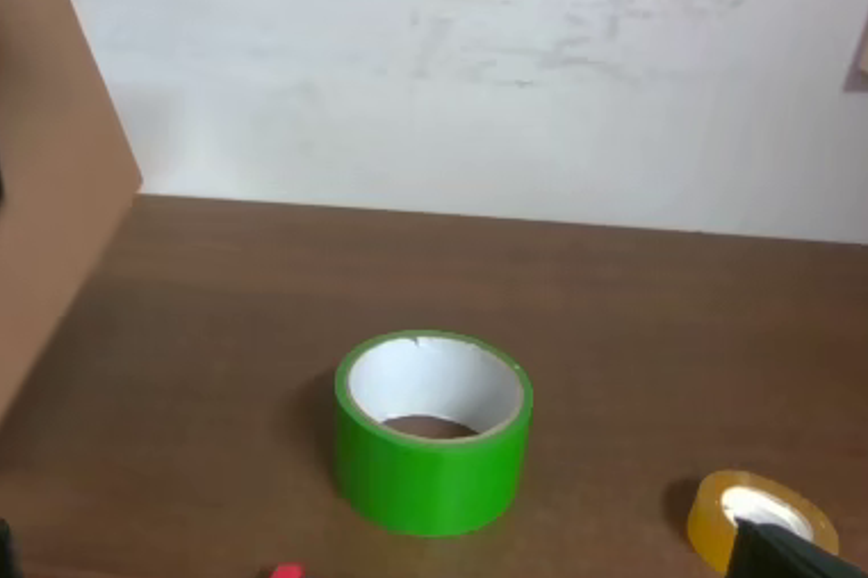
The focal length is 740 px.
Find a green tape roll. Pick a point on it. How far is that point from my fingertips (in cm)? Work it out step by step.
Where the fingertips would meet: at (379, 557), depth ≈ 9.5 cm
Green tape roll: at (429, 485), depth ≈ 30.3 cm
Ahead = object depth - fingertip depth = 30.3 - 9.5 = 20.8 cm
Right of the fingertips ≈ 2.0 cm
Down from the fingertips ≈ 4.7 cm
Straight-line distance = √(ahead² + right² + down²) = √(20.8² + 2.0² + 4.7²) = 21.4 cm
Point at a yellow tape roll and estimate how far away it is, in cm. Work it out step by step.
Pixel: (739, 494)
Edges: (686, 527), (814, 506)
Apparent size = √((814 - 686)² + (527 - 506)²) = 130 px
Physical size ≈ 5.6 cm
Distance from the camera = focal length × physical size / apparent size = 740 × 5.6 / 130 = 31.9 cm
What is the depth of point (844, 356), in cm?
47.0
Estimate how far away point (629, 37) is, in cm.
55.9
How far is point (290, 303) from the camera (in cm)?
48.9
